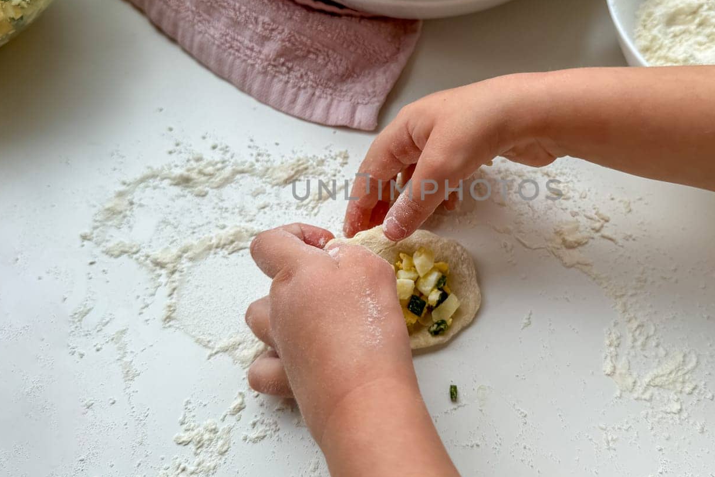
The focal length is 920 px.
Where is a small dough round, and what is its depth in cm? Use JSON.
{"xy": [455, 275], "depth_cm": 43.4}
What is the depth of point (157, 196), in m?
0.454
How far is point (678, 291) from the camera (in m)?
0.434
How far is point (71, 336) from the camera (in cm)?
42.3
